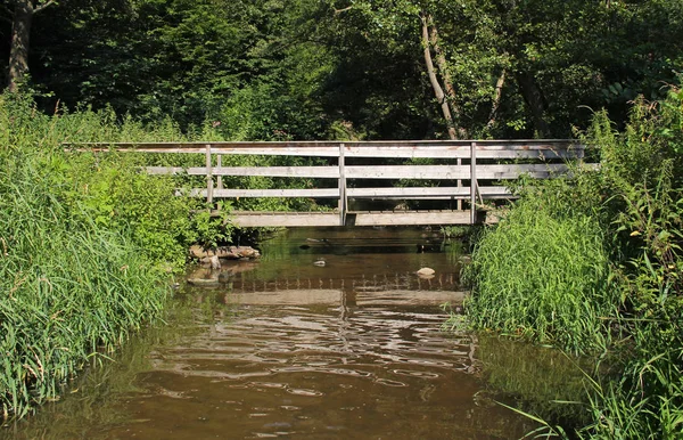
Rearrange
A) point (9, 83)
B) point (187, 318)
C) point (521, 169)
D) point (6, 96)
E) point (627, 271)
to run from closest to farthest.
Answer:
point (627, 271) → point (187, 318) → point (521, 169) → point (6, 96) → point (9, 83)

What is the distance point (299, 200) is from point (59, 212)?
10670 mm

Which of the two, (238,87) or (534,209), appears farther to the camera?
(238,87)

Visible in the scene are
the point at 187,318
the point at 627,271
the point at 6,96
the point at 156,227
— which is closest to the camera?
the point at 627,271

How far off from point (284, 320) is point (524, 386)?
10.7ft

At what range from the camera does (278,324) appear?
26.9 ft

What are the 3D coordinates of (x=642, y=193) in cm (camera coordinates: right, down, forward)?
(259, -23, 612)

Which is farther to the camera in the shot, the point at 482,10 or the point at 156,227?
the point at 482,10

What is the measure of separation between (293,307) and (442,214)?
167 inches

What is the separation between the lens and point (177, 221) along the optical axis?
11.1 m

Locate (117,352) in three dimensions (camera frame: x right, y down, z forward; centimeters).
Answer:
(-215, 128, 684)

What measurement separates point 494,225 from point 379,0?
284 inches

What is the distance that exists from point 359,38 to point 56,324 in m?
14.8

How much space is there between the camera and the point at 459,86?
15836 mm

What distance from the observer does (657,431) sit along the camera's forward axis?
4168 millimetres

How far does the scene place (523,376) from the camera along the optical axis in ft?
20.6

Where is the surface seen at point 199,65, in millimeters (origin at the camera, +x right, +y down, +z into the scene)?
(-5262, -5727, 26375)

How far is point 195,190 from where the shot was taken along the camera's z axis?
12.2 m

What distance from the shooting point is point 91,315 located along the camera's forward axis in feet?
20.7

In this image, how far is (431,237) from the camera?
16.2m

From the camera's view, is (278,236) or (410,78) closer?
(278,236)

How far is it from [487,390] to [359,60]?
646 inches

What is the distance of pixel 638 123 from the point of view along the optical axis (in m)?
7.06
